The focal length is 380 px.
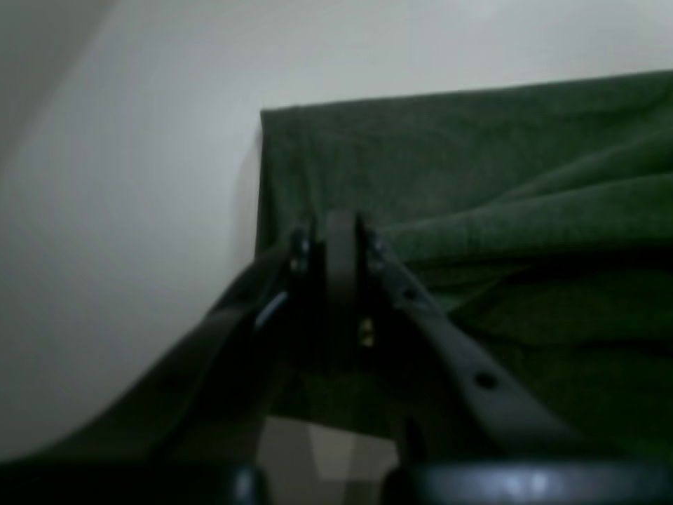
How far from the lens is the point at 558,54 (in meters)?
0.19

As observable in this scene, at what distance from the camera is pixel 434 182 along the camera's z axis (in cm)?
18.0

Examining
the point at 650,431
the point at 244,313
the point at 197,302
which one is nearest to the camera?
the point at 244,313

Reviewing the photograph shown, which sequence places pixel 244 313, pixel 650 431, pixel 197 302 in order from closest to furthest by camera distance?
pixel 244 313 < pixel 650 431 < pixel 197 302

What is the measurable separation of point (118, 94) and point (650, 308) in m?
0.29

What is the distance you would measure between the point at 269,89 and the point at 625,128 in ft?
0.58

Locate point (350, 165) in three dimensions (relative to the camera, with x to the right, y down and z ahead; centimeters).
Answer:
(0.6, -4.1, 18.2)

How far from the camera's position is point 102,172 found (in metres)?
0.22

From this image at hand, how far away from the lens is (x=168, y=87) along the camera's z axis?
0.22 meters

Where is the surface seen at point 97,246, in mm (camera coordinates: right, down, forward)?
(-135, -3, 213)

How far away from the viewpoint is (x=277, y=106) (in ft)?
0.68

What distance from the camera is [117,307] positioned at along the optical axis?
207 millimetres

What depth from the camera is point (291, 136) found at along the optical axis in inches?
7.42

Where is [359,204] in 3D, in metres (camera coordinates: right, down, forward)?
(0.011, -0.022, 0.178)

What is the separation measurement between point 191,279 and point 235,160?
6.9cm

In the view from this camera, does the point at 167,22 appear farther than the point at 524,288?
Yes

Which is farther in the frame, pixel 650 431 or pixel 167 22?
pixel 167 22

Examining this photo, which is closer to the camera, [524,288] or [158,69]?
[524,288]

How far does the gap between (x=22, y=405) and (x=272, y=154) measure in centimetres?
19.9

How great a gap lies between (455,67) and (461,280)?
0.11 metres

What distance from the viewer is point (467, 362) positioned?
2.55 inches

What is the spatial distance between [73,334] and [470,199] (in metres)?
0.22

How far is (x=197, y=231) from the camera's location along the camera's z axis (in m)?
0.21
